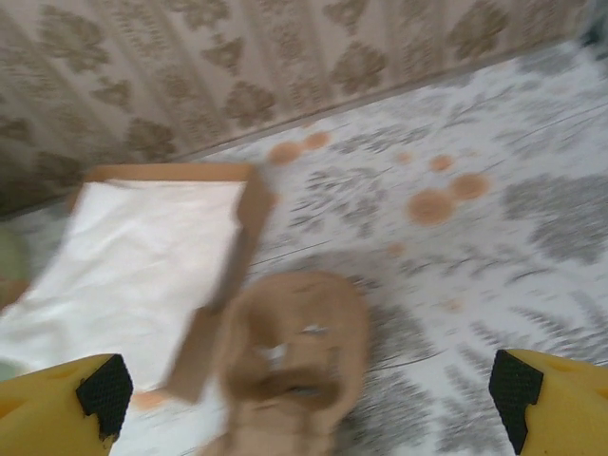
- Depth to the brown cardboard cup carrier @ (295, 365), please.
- 28.4 centimetres.
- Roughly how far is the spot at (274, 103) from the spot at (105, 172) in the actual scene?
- 21.6 centimetres.
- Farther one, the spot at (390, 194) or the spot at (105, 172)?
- The spot at (105, 172).
